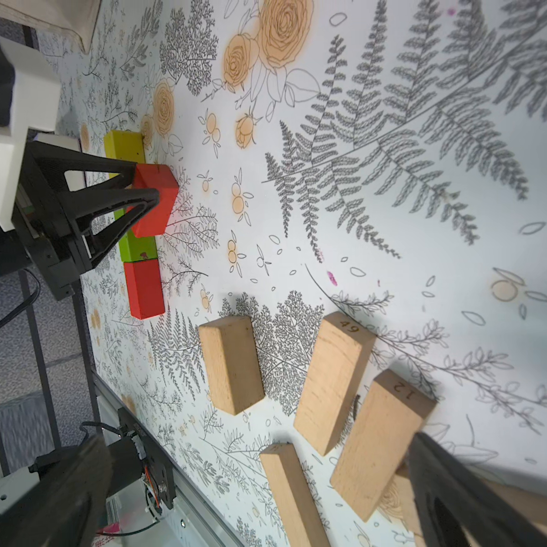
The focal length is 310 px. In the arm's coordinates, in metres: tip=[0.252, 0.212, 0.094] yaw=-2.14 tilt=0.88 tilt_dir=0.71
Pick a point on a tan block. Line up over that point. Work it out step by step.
Tan block: pixel (345, 340)
Spot straight below the gripper: (389, 358)
Gap right in the picture: about -0.014 m
Gap up in the picture: about 0.007 m
Picture right, in the arm's axes = (cos(yaw), sin(yaw)) = (cos(-2.14), sin(-2.14)) = (-0.539, -0.842)
Picture up, in the arm's axes = (-sin(yaw), cos(yaw)) = (0.842, -0.539)
Move = gap right * picture right + gap up * picture up = -0.014 * (-0.539, -0.842) + 0.007 * (0.842, -0.539) = (0.013, 0.008) m
Goal = tip + move = (0.252, 0.212) + (0.013, 0.008) = (0.265, 0.220) m
Length of the move = sqrt(0.013^2 + 0.008^2) = 0.015 m
Already lined up (within 0.02 m)? 0.015 < 0.02, so yes
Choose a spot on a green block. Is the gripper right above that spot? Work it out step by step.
Green block: pixel (136, 247)
Spot straight below the gripper: (389, 358)
Gap right in the picture: about -0.258 m
Gap up in the picture: about 0.023 m
Picture right, in the arm's axes = (cos(yaw), sin(yaw)) = (cos(-2.14), sin(-2.14)) = (-0.539, -0.842)
Picture up, in the arm's axes = (-sin(yaw), cos(yaw)) = (0.842, -0.539)
Move = gap right * picture right + gap up * picture up = -0.258 * (-0.539, -0.842) + 0.023 * (0.842, -0.539) = (0.158, 0.205) m
Goal = tip + move = (0.252, 0.212) + (0.158, 0.205) = (0.410, 0.417) m
Length of the move = sqrt(0.158^2 + 0.205^2) = 0.259 m
Lined up (within 0.02 m)? 0.259 >= 0.02, so no
